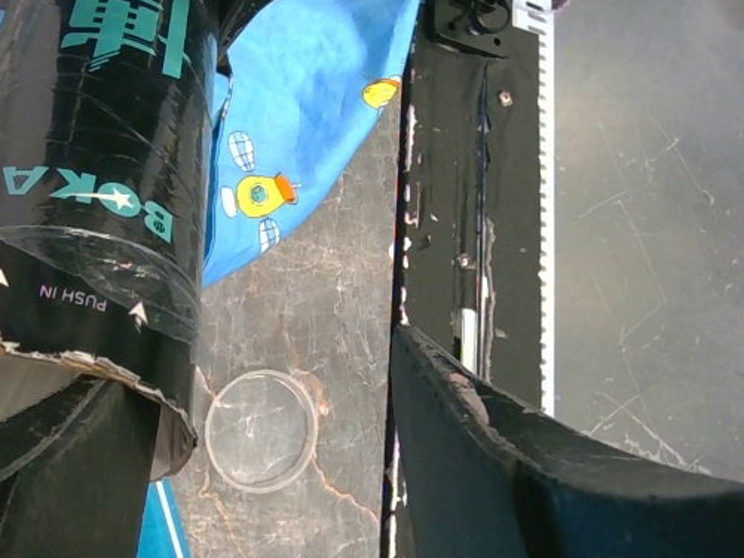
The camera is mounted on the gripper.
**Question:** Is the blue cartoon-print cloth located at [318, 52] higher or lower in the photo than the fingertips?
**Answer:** higher

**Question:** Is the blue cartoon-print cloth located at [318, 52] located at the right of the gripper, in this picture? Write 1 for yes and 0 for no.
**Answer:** 1

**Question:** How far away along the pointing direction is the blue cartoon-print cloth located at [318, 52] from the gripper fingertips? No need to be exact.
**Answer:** ~10 inches

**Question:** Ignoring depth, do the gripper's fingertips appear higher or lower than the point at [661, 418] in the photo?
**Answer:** higher

